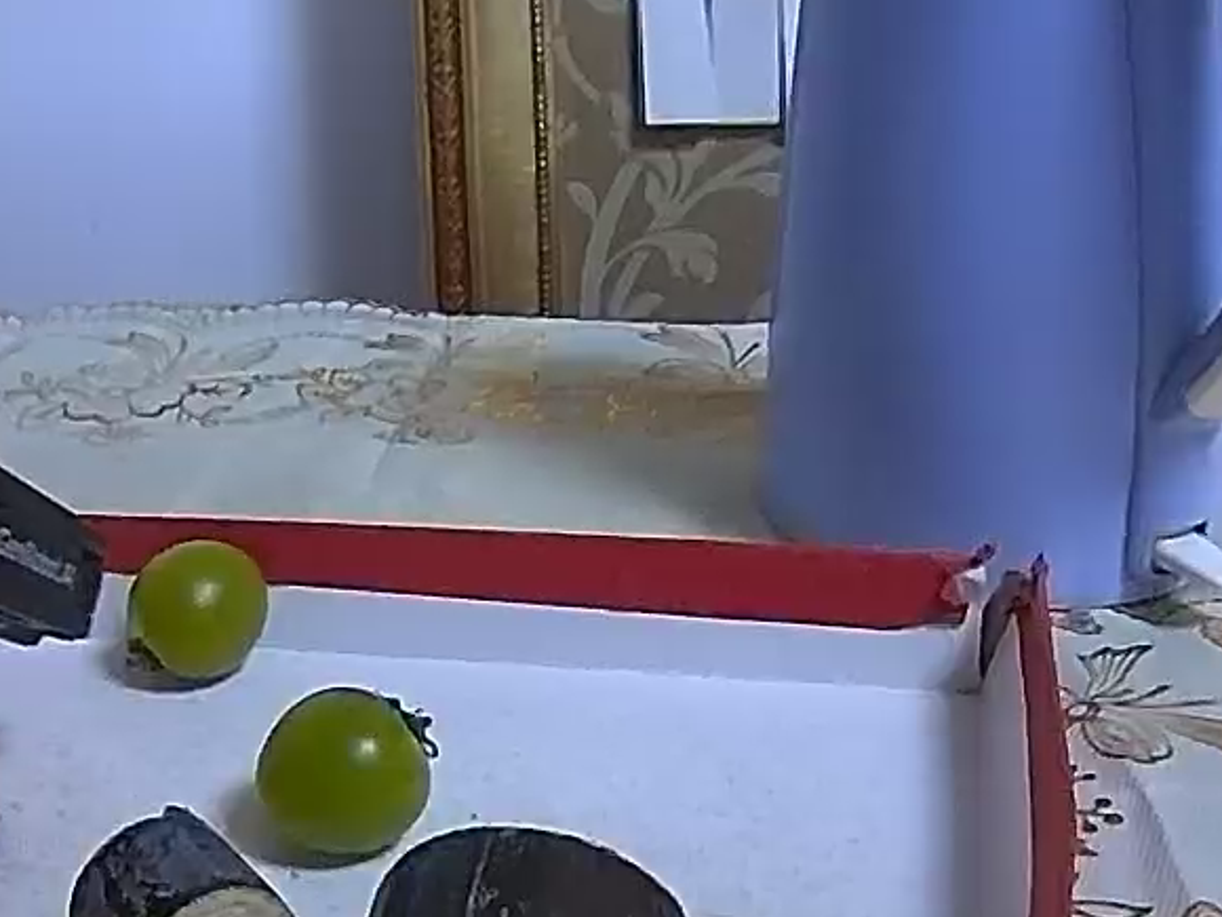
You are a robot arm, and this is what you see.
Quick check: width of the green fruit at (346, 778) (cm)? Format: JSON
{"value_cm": 3.5}
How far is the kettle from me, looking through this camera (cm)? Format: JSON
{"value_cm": 39.6}
